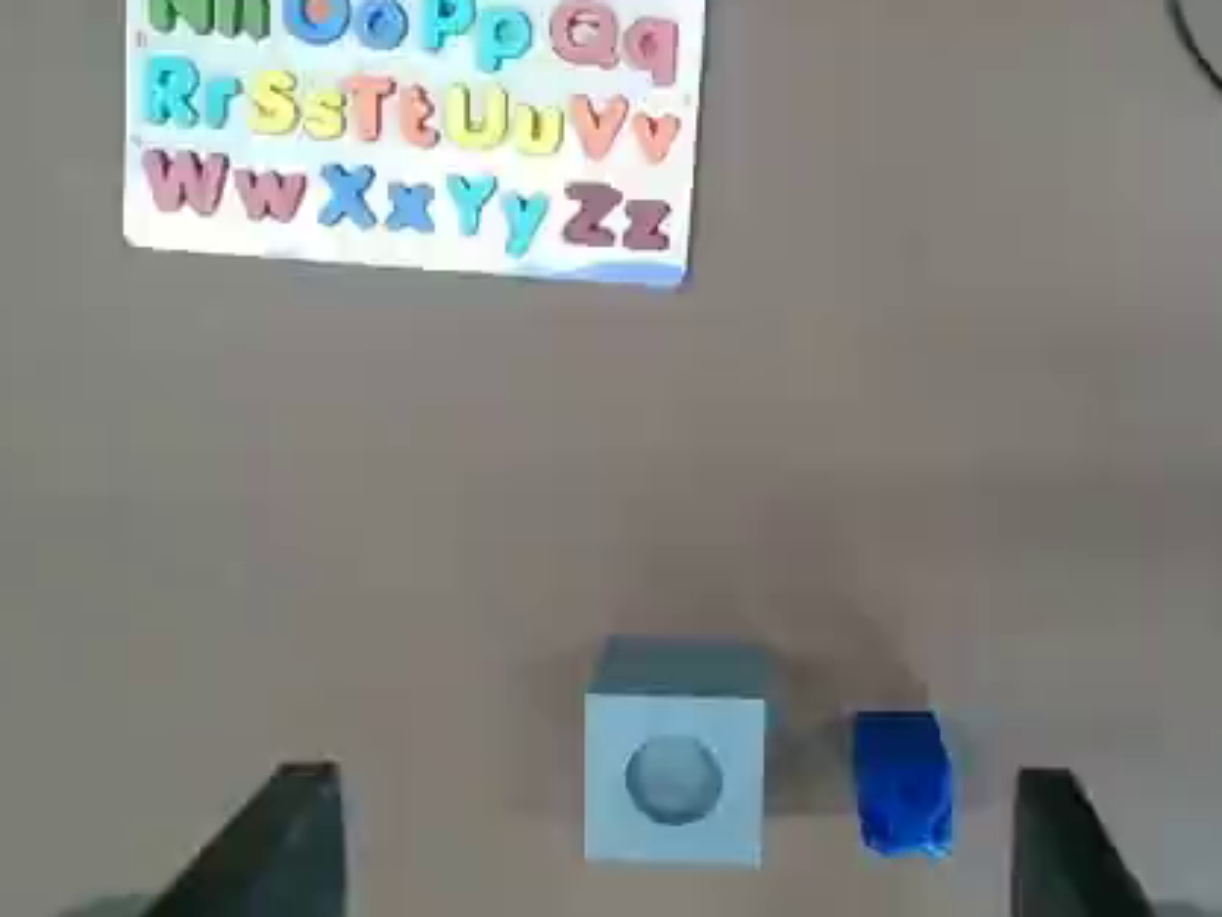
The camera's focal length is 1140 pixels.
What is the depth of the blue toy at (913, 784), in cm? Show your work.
Physical size ≈ 4.9 cm
Edges: (856, 784), (953, 784)
Size in the image = 953 - 856 = 97 px
Depth = focal length * physical size / size in the image = 1140 * 4.9 / 97 = 57.6 cm
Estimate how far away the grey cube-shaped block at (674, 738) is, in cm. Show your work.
Physical size ≈ 11.4 cm
Edges: (671, 862), (678, 642)
Size in the image = sqrt((678 - 671)^2 + (862 - 642)^2) = 220 px
Depth = focal length * physical size / size in the image = 1140 * 11.4 / 220 = 59.1 cm
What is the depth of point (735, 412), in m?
0.623
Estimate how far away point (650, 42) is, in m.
0.590
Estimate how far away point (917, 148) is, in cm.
59.9
